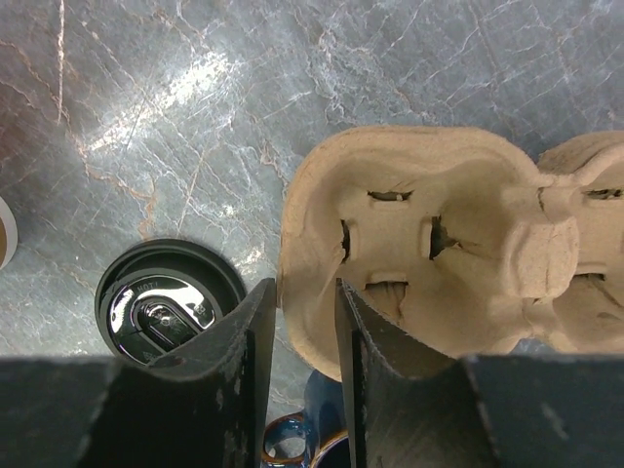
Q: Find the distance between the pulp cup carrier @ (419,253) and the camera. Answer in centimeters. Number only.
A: 19.2
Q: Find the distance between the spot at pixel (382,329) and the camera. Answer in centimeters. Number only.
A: 9.5
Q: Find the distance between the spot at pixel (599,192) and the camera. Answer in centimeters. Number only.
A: 19.5
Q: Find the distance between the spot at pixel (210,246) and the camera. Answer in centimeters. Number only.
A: 22.3
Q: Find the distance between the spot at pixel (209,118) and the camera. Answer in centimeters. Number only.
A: 20.4
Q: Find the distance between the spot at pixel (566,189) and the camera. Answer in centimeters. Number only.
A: 15.9
